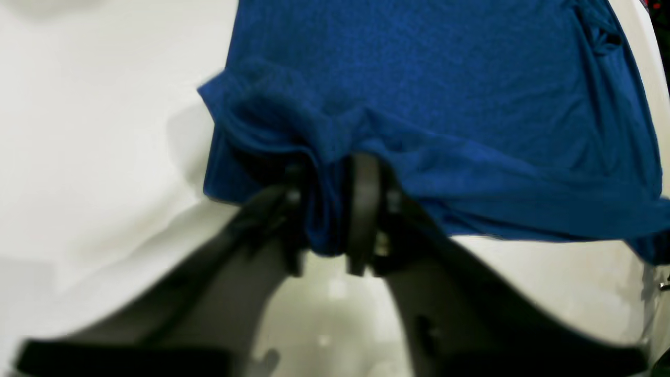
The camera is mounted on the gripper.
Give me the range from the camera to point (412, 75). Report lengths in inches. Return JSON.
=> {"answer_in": 9}
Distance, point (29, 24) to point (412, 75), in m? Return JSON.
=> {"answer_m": 0.23}
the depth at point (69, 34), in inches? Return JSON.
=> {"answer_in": 5}
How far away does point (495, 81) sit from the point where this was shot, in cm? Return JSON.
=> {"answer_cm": 27}
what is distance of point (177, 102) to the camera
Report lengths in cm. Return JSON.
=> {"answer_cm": 15}
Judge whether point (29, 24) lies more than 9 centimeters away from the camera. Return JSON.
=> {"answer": true}
